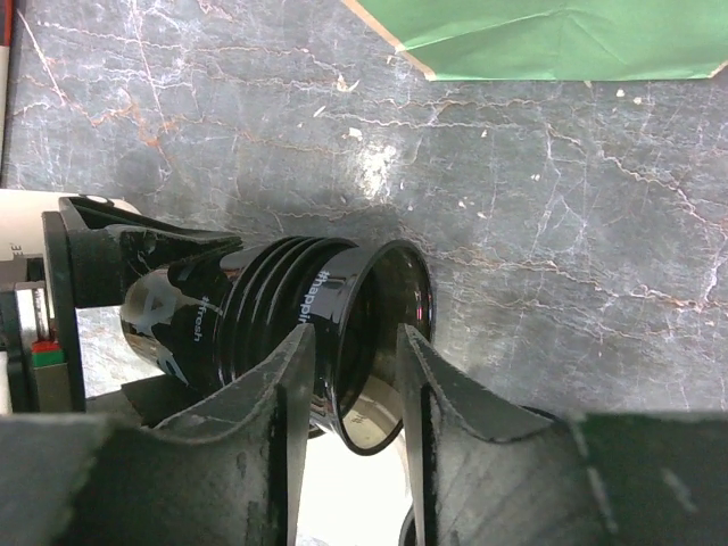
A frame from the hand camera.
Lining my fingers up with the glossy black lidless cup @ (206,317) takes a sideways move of 6.2 centimetres left.
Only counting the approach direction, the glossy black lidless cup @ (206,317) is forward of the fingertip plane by 2.5 centimetres.
